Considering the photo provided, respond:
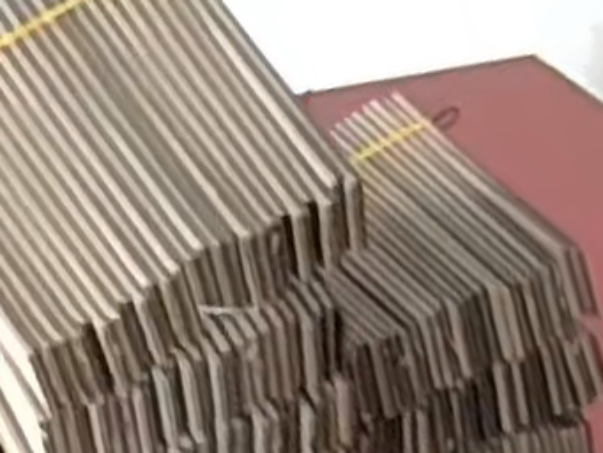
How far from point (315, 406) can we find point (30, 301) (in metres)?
0.100

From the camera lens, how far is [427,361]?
0.427m

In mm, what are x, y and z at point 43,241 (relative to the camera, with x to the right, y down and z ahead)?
(-63, 4, 304)

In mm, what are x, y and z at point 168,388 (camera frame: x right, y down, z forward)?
(-34, 42, 324)

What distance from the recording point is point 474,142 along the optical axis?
0.996m

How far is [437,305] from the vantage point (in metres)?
0.421

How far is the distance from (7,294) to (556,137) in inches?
28.94

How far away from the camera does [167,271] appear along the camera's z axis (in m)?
0.293

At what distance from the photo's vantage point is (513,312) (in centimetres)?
43.1

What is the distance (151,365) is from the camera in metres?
0.316

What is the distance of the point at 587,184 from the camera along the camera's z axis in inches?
35.57

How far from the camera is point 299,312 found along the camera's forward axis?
325 mm

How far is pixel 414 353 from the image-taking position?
0.423 meters

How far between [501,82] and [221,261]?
2.785 feet

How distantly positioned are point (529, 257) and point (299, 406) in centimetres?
11.1

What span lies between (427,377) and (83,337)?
0.559ft

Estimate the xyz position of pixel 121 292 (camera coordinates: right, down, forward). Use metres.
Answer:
(-0.041, 0.015, 0.290)
